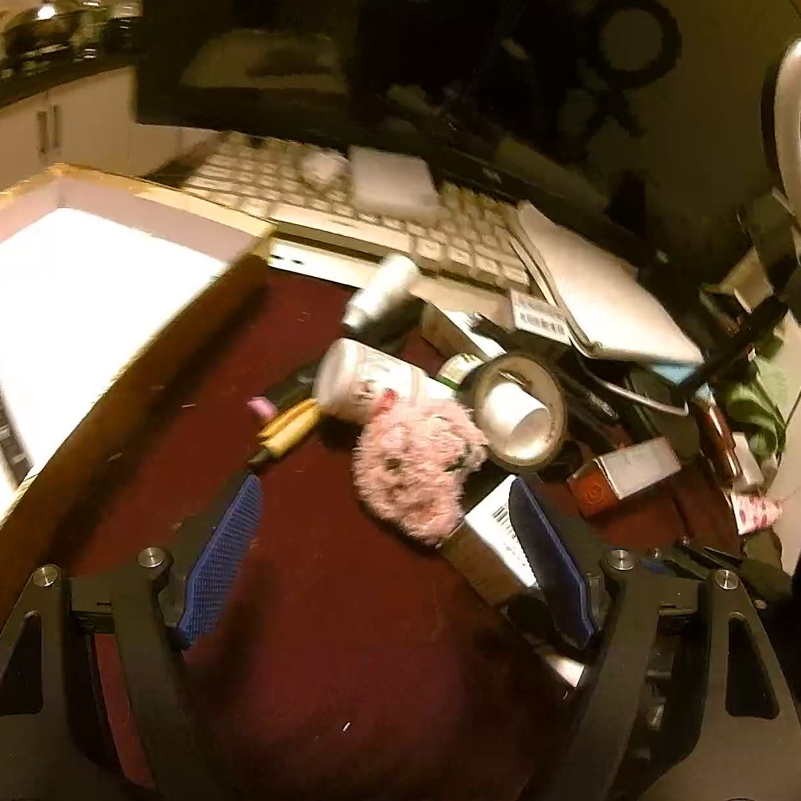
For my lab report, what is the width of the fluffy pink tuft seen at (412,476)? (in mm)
49 millimeters.
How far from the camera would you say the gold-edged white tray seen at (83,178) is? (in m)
0.220 meters.
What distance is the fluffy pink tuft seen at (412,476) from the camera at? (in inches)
6.2 inches.
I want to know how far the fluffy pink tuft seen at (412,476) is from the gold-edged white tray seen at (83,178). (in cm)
32.4 centimeters.
